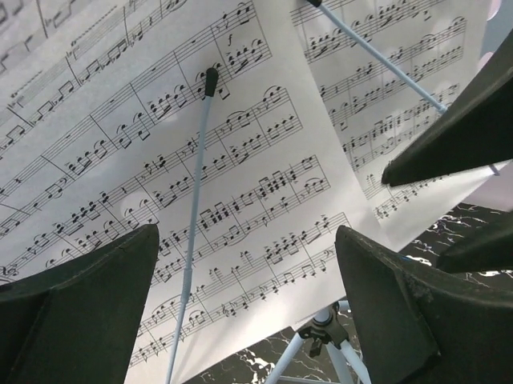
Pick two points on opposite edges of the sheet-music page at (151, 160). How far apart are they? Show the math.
Real size ≈ 19.5 cm
Edge pixels: (96, 29), (232, 352)
Size in the image = √((232 − 96)² + (352 − 29)²) = 350 px
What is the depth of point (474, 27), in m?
0.198
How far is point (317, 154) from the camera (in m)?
0.183
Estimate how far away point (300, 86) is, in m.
0.171
